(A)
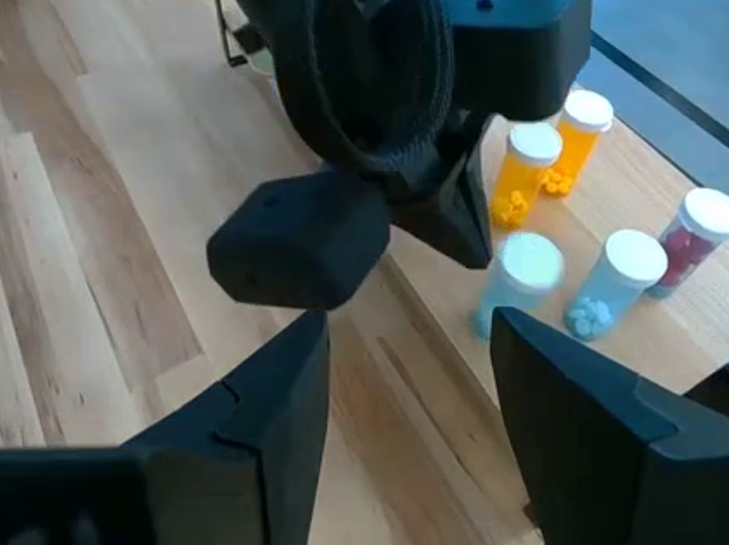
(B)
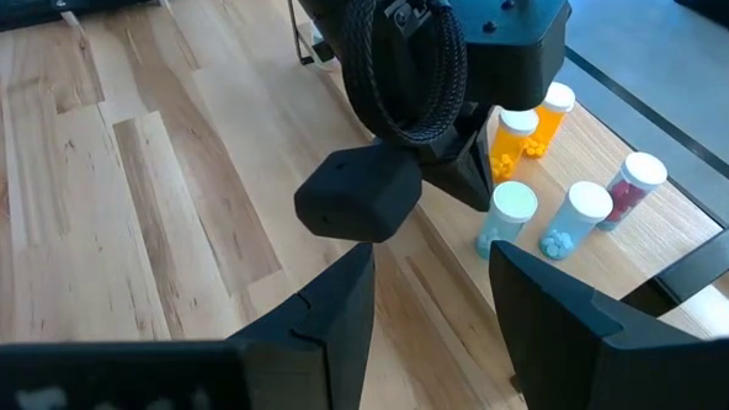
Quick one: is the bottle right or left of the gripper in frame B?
right
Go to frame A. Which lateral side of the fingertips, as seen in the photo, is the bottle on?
right
